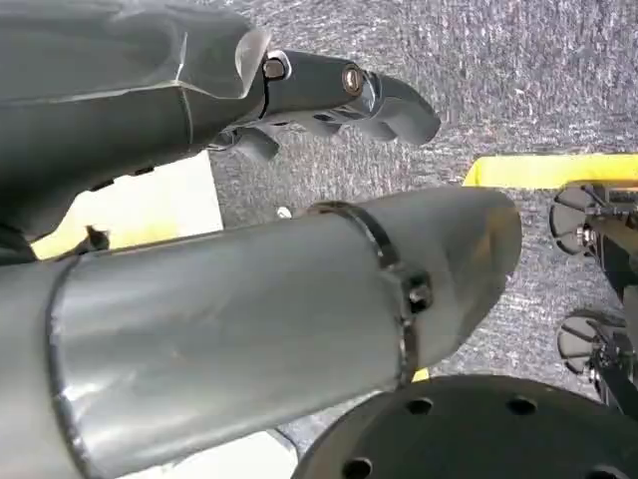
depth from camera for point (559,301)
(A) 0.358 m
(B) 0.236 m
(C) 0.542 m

(C)

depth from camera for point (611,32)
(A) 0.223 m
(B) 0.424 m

(B)

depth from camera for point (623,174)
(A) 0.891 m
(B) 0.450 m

(B)

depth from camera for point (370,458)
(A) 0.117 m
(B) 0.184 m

(A)

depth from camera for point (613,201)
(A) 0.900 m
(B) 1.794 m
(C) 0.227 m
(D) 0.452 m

(D)

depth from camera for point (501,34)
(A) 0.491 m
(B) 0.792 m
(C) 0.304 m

(A)

